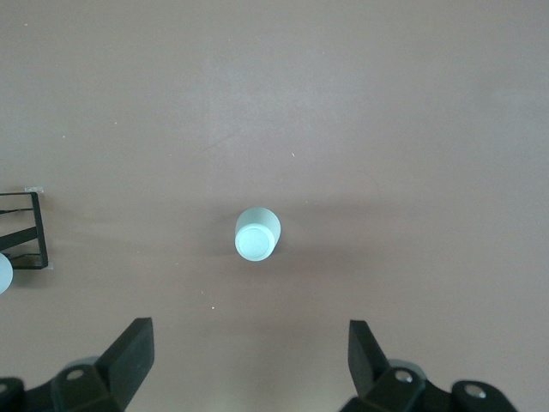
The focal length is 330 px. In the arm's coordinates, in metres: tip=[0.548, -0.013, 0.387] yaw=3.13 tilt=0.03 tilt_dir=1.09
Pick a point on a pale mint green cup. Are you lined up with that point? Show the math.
Pale mint green cup: at (256, 234)
Going straight down, the gripper lands at: (271, 209)
Error right in the picture ~ -0.019 m
Error up in the picture ~ -0.022 m
Picture right, in the arm's axes = (cos(yaw), sin(yaw)) = (cos(3.13), sin(3.13)) = (-1.000, 0.012)
Picture up, in the arm's axes = (-sin(yaw), cos(yaw)) = (-0.012, -1.000)
Move = error right * picture right + error up * picture up = -0.019 * (-1.000, 0.012) + (-0.022) * (-0.012, -1.000) = (0.019, 0.022) m
New position = tip + move = (0.548, -0.013) + (0.019, 0.022) = (0.567, 0.009) m
Length of the move = sqrt(0.019**2 + 0.022**2) = 0.029 m
Lined up (within 0.02 m)? 0.029 >= 0.02, so no
